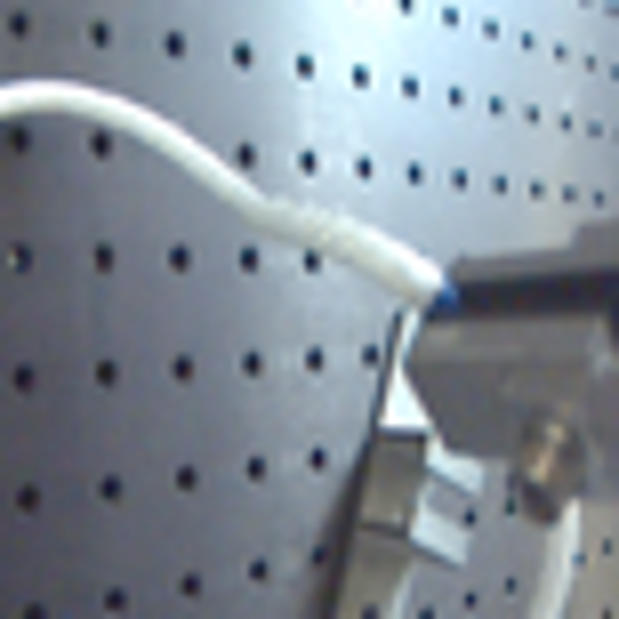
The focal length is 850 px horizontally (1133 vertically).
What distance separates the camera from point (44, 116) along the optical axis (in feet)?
0.736

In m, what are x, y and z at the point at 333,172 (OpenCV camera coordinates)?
(0.008, -0.035, 0.286)

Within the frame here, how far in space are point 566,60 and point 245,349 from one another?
205 mm

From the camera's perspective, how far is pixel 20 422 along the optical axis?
0.217 metres

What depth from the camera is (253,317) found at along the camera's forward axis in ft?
0.866

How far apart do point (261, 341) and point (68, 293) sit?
65 mm

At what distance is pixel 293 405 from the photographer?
27.2 centimetres

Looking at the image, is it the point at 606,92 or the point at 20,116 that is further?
the point at 606,92

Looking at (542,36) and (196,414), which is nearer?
(196,414)

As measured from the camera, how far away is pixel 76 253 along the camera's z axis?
22.9cm

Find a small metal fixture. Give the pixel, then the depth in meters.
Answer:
(397, 534), 0.269 meters

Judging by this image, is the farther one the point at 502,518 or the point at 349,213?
the point at 502,518

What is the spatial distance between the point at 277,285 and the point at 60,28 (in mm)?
91

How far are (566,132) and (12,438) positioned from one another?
26.6cm

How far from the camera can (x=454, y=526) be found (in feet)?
0.909

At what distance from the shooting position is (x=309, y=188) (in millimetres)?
280

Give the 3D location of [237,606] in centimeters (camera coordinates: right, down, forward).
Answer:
(-2.2, 6.9, 25.6)

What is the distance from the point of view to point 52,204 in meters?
0.225
